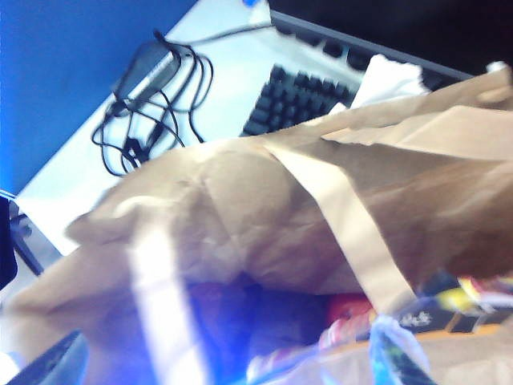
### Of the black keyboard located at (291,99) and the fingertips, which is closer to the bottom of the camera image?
The fingertips are nearer the bottom of the camera image than the black keyboard located at (291,99).

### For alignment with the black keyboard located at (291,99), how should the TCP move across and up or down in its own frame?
Move the gripper 4.1 cm right and 7.2 cm down.

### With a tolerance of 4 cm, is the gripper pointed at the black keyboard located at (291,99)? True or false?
false

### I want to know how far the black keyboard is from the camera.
Its depth is about 49.9 cm.

